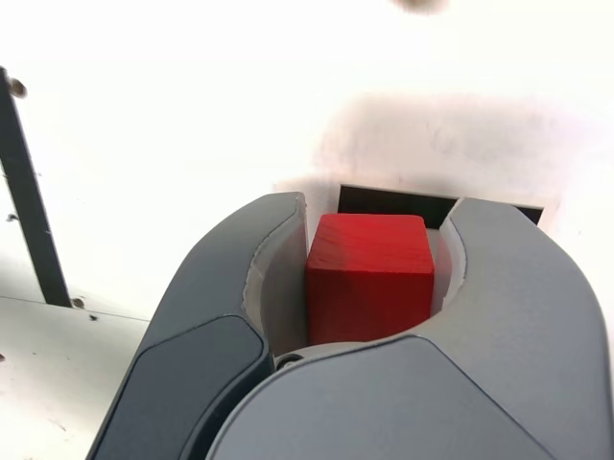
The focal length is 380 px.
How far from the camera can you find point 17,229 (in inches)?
8.97

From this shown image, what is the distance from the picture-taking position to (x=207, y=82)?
0.569ft

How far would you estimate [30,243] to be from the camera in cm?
23.1

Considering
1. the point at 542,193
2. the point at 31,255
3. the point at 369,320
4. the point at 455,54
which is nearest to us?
the point at 369,320

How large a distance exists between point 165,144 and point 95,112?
38mm

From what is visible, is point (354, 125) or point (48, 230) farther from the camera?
point (48, 230)

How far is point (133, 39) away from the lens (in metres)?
0.170

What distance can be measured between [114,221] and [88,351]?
0.381ft

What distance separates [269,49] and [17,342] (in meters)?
0.279

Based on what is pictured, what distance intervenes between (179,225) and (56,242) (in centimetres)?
8.5

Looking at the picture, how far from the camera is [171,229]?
21.2 centimetres

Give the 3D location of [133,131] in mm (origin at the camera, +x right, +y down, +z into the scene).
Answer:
(-87, -50, 189)

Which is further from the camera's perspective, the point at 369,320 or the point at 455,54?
the point at 455,54

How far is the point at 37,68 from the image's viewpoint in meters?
0.182

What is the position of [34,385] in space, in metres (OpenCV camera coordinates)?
(-0.216, 0.124, 0.296)

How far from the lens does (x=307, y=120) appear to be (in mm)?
175

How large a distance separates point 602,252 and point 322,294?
0.510 ft

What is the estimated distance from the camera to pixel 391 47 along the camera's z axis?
0.514 feet

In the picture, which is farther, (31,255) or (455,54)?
(31,255)

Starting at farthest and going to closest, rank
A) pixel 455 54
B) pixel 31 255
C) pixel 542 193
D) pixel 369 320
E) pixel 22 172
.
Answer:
pixel 31 255 > pixel 22 172 > pixel 542 193 > pixel 455 54 > pixel 369 320

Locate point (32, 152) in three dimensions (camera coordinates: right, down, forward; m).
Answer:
(-0.149, -0.043, 0.203)

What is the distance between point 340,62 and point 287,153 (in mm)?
48

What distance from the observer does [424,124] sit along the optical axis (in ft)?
0.554
